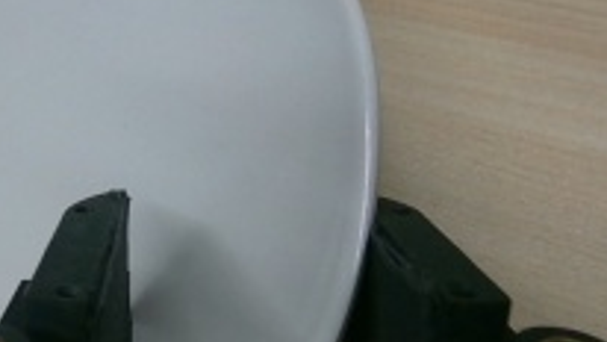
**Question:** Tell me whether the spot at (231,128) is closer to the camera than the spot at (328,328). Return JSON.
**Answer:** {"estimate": false}

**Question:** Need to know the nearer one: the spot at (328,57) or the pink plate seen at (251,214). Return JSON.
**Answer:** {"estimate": null}

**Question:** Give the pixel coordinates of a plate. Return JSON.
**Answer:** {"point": [1, 113]}

